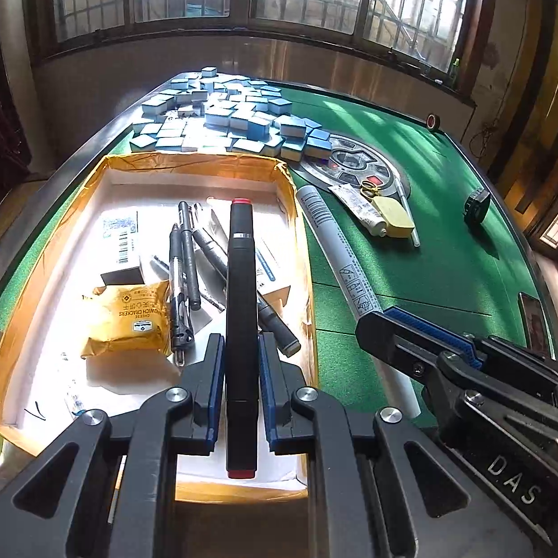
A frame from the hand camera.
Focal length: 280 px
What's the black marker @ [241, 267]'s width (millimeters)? Probably around 14 mm.
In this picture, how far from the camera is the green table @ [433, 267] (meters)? Approximately 0.286 m.
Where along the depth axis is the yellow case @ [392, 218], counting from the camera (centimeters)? 29.9 cm, roughly.
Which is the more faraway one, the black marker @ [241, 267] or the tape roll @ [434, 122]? It's the tape roll.
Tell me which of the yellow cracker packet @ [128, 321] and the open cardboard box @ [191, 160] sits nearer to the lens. I'd say the yellow cracker packet.
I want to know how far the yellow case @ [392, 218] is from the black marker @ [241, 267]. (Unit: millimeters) Roughly 255 mm.
